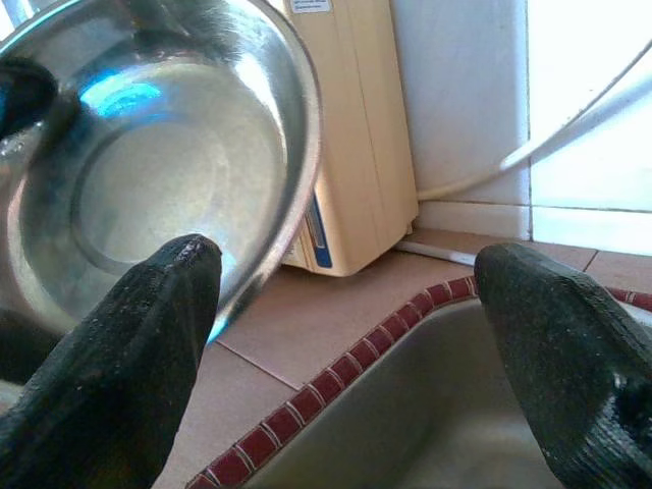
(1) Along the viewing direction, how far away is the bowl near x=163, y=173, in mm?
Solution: 167
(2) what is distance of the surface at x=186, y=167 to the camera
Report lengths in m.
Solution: 0.166
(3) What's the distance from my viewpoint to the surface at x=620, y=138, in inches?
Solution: 12.7
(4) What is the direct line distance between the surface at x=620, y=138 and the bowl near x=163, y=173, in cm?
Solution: 34.8
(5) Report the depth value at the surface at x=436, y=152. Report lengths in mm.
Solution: 443
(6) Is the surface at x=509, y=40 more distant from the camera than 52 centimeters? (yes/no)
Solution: no
